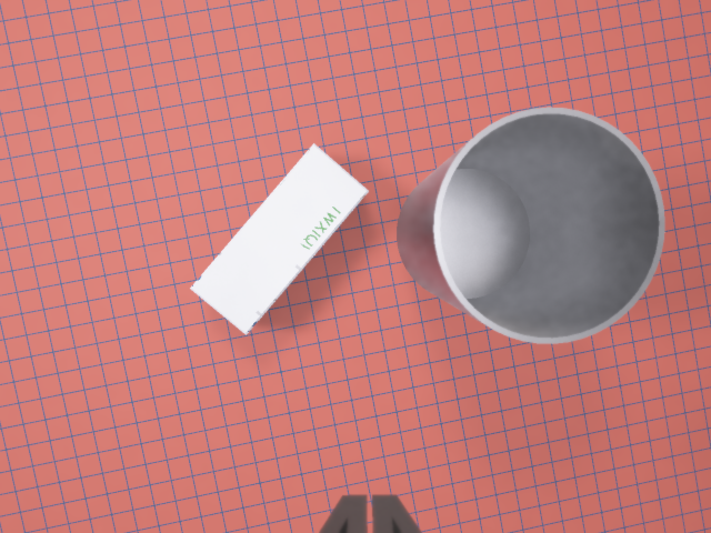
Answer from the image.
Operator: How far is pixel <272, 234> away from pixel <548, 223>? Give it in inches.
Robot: 4.6 in
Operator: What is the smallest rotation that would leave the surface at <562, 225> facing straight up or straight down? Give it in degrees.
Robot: 89 deg
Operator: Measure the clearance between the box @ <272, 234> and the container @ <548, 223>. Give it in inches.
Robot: 0.7 in
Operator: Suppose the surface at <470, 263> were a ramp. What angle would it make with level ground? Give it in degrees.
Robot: 0 deg
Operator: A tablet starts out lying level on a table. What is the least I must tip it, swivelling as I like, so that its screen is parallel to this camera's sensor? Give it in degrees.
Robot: 4 deg
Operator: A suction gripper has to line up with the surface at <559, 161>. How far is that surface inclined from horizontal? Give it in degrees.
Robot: 88 deg
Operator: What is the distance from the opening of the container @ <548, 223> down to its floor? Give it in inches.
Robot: 3.7 in
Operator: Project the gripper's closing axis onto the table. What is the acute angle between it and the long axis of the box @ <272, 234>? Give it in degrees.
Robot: 49 deg
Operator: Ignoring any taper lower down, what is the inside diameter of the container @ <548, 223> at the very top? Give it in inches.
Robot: 2.5 in
